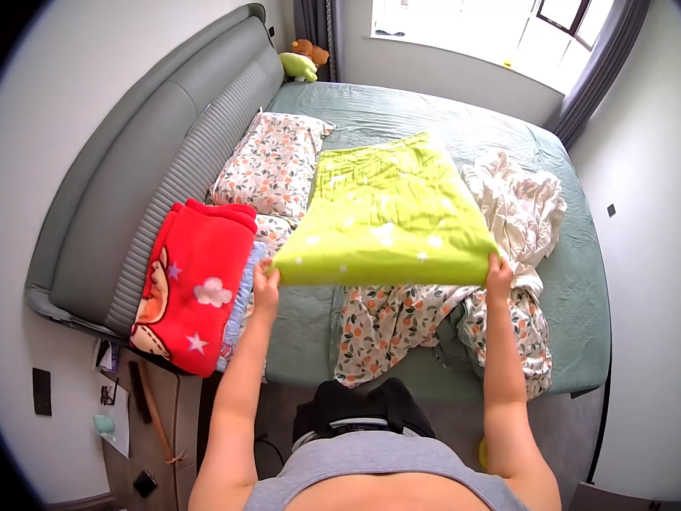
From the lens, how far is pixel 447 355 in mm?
858

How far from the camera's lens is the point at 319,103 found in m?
1.438

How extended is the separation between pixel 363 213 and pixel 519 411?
1.843 feet

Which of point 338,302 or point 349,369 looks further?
point 338,302

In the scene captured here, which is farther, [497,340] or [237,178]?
[237,178]

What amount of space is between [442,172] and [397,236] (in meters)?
0.288

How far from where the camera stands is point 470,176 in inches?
44.23

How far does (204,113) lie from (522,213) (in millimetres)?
1501

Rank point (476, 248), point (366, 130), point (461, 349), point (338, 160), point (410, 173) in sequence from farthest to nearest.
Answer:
point (366, 130), point (338, 160), point (461, 349), point (410, 173), point (476, 248)

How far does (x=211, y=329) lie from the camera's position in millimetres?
707

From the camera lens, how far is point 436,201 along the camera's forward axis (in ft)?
2.037

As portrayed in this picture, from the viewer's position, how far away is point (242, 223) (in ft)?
2.816

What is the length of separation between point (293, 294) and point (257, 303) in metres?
0.498

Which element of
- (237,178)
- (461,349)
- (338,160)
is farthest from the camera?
(237,178)

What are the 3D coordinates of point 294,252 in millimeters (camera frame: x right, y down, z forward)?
(-102, -7, 575)

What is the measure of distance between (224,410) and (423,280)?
45.4 cm

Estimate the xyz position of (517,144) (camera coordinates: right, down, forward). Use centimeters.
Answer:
(118.7, -77.0, 136.3)

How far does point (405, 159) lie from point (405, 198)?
19.9 cm

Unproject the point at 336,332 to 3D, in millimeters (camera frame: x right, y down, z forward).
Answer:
(-16, 281, 931)

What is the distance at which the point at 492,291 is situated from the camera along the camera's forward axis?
462 millimetres

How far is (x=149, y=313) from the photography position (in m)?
0.665

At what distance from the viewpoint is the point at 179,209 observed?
0.823 meters

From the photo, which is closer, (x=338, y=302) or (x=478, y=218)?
(x=478, y=218)
